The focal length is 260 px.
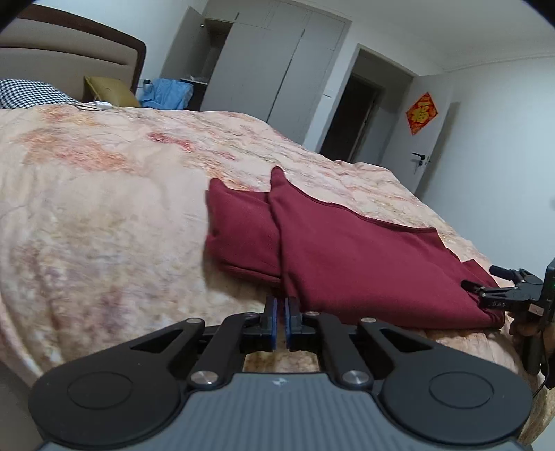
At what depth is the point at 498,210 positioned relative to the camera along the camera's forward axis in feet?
5.100

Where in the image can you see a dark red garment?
[347,253]

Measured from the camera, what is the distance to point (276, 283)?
0.658 ft

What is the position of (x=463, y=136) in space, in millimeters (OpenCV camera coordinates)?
(1949, -1112, 2081)

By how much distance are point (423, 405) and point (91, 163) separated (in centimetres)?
38.6

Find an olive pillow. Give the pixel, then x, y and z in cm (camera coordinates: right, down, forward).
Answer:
(111,92), at (-108.1, -94.6, 117.2)

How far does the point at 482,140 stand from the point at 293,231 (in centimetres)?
268.3

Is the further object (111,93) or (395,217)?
(111,93)

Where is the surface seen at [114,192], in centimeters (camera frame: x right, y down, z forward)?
(-17.3, -5.0, 22.4)

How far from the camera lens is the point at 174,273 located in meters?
0.186

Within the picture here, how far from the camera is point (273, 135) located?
5.345 feet

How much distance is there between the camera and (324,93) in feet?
8.836

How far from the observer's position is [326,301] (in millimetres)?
175

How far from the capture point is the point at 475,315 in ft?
0.803

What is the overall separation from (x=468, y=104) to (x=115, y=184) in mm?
3231

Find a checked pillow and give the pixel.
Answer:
(28, 94)

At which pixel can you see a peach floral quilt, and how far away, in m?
[104,215], 0.195 m

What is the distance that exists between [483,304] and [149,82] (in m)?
3.033

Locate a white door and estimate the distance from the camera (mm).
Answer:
(430, 139), 2165 mm

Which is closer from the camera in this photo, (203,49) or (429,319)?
(429,319)

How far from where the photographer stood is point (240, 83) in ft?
8.624

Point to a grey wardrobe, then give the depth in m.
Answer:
(271,69), 2.562 m

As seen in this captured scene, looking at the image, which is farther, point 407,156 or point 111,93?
point 407,156
